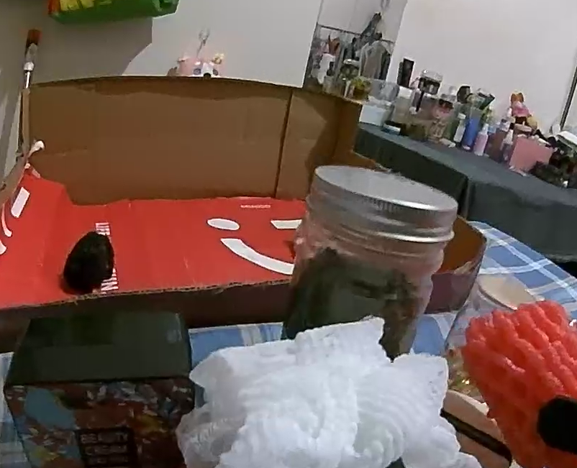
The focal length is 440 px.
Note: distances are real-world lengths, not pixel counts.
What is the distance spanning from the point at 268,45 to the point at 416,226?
1274mm

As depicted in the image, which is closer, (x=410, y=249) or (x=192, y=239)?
(x=410, y=249)

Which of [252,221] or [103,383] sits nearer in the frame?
[103,383]

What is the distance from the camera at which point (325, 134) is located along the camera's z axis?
0.528 meters

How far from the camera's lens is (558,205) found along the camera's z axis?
3.319ft

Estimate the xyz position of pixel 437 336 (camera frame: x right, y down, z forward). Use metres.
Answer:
(0.108, 0.072, 0.302)

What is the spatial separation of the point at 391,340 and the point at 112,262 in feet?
0.704

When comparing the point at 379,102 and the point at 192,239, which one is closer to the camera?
the point at 192,239

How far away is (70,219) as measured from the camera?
40.0 cm

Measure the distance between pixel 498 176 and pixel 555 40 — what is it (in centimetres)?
119.7

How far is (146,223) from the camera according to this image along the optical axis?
41.3 cm

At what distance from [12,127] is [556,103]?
2155 millimetres

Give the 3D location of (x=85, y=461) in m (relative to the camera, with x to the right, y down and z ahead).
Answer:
(-0.079, 0.080, 0.138)

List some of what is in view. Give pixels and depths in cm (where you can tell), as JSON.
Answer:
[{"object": "dark patterned carton", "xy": [103, 404], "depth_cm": 13.1}, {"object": "white mesh puff", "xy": [319, 426]}, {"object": "red floor", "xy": [175, 246], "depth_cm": 37.2}]

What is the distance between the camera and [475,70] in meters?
1.567

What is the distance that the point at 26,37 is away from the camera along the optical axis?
977 mm

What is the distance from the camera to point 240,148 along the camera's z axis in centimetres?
49.7

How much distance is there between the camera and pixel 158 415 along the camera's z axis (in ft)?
0.452
